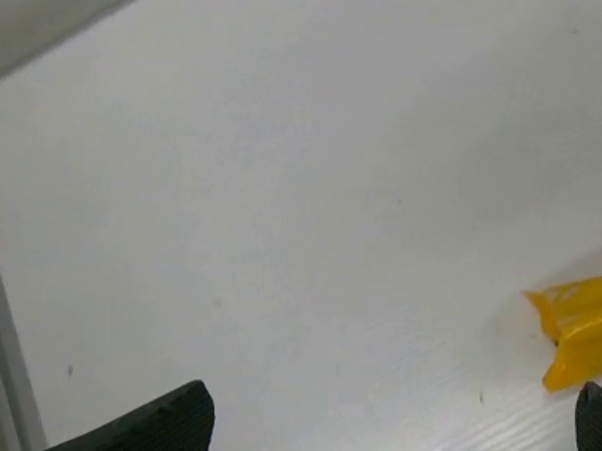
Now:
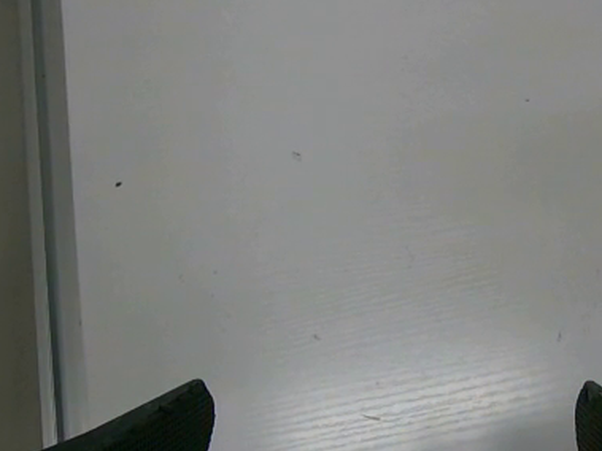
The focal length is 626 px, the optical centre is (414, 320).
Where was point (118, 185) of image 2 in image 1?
[70, 372]
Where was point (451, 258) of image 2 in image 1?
[371, 355]
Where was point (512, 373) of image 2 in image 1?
[450, 443]
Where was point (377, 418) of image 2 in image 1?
out of view
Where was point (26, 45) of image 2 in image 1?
out of view
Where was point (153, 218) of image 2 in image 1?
[106, 390]
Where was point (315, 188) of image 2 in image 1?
[239, 325]
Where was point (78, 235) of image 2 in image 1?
[44, 423]
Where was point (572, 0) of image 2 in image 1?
[417, 106]
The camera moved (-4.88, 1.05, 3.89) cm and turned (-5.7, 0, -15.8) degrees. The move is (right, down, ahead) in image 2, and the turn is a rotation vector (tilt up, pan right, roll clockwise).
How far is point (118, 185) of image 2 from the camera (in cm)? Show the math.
In image 1: (70, 372)
Lens distortion: small
Without the rotation = (70, 372) rotated by (5.7, 0, 15.8) degrees = (76, 214)
Parallax in x = 76 - 118 = -42 px
Pixels from centre = 76 - 414 = -338 px
Depth = (focal length * move right - pixels from centre * move ahead) / parallax = (626 * (-4.88) - (-338) * 3.89) / (-42) = (-3054.88 - (-1314.82)) / (-42) = -1740.06 / (-42) = 41.4 cm
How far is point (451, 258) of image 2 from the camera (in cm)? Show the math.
In image 1: (371, 355)
Lens distortion: small
Without the rotation = (371, 355) rotated by (5.7, 0, 15.8) degrees = (372, 280)
Parallax in x = 372 - 451 = -79 px
Pixels from centre = 372 - 414 = -42 px
Depth = (focal length * move right - pixels from centre * move ahead) / parallax = (626 * (-4.88) - (-42) * 3.89) / (-79) = (-3054.88 - (-163.38)) / (-79) = -2891.5 / (-79) = 36.6 cm
